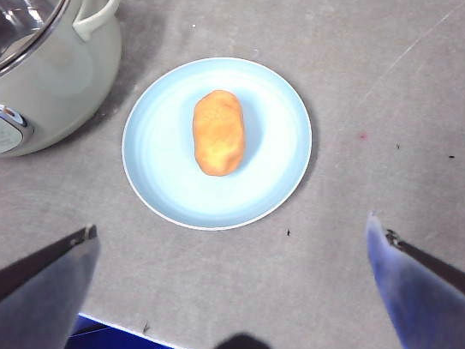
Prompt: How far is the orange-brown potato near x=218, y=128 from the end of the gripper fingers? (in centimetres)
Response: Looks like 24.3 cm.

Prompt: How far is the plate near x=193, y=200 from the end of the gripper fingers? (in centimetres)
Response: Looks like 27.0 cm.

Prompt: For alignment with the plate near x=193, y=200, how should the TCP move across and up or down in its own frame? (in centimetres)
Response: Shift 4.3 cm left and 11.0 cm down.

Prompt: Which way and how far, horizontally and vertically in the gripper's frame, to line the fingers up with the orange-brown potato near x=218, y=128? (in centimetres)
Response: You'd move 1.6 cm left and 3.2 cm down.

